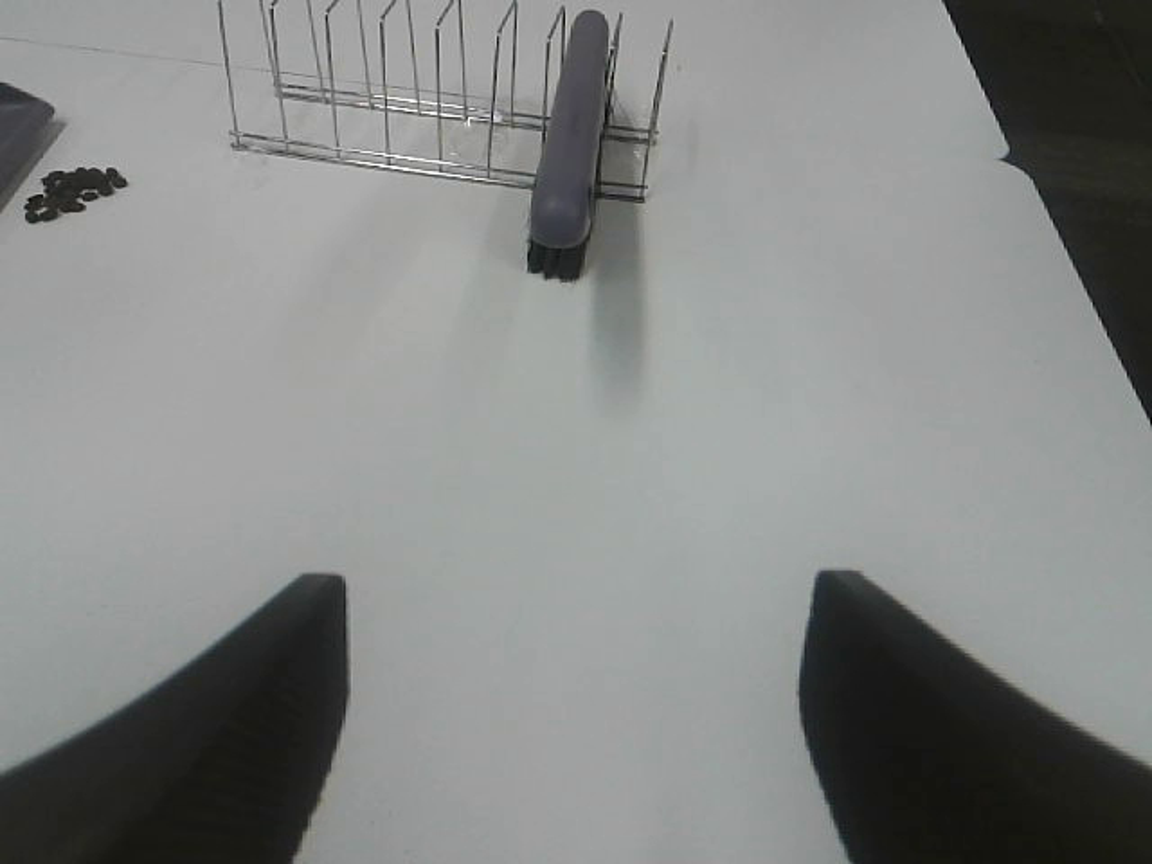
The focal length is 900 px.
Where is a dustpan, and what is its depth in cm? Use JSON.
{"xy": [17, 117], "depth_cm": 63.2}
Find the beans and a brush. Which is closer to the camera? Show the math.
Beans: pixel (71, 186), depth ≈ 59.7 cm
Brush: pixel (571, 137), depth ≈ 47.6 cm
Depths: 47.6 < 59.7
Answer: brush
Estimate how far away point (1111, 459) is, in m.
0.505
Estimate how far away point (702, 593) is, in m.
0.423
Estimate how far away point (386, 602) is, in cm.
40.6
